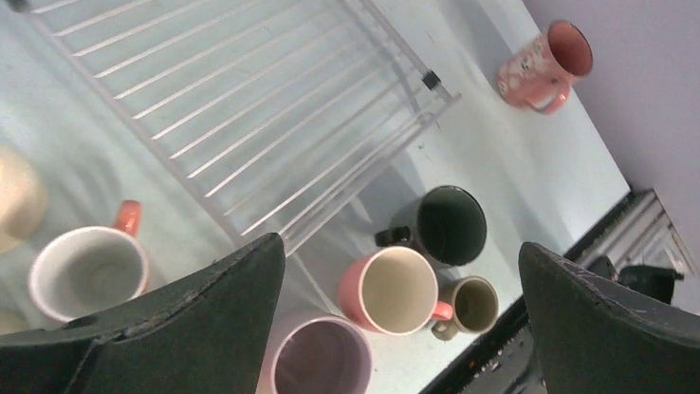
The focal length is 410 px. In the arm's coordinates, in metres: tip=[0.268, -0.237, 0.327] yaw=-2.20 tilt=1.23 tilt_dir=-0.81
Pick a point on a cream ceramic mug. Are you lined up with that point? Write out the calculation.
Cream ceramic mug: at (87, 276)
Going straight down, the gripper lands at: (266, 302)
Error right in the picture ≈ -0.152 m
Error up in the picture ≈ 0.015 m
Picture right, in the arm's axes = (cos(yaw), sin(yaw)) = (cos(-2.20), sin(-2.20)) = (-0.589, -0.808)
Picture up, in the arm's axes = (-sin(yaw), cos(yaw)) = (0.808, -0.589)
Move = error right · picture right + error up · picture up = -0.152 · (-0.589, -0.808) + 0.015 · (0.808, -0.589) = (0.102, 0.114) m
New position = tip + move = (0.268, -0.237) + (0.102, 0.114) = (0.370, -0.123) m
Distance to move = √(0.102² + 0.114²) = 0.153 m
Lined up (within 0.02 m)? 0.153 ≥ 0.02, so no
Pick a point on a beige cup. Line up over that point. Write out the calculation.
Beige cup: at (470, 295)
Going straight down, the gripper lands at: (266, 302)
Error right in the picture ≈ 0.235 m
Error up in the picture ≈ 0.013 m
Picture right, in the arm's axes = (cos(yaw), sin(yaw)) = (cos(-2.20), sin(-2.20)) = (-0.589, -0.808)
Picture up, in the arm's axes = (-sin(yaw), cos(yaw)) = (0.808, -0.589)
Move = error right · picture right + error up · picture up = 0.235 · (-0.589, -0.808) + 0.013 · (0.808, -0.589) = (-0.128, -0.198) m
New position = tip + move = (0.268, -0.237) + (-0.128, -0.198) = (0.140, -0.435) m
Distance to move = √((-0.128)² + (-0.198)²) = 0.236 m
Lined up already (within 0.02 m)? 0.236 ≥ 0.02, so no
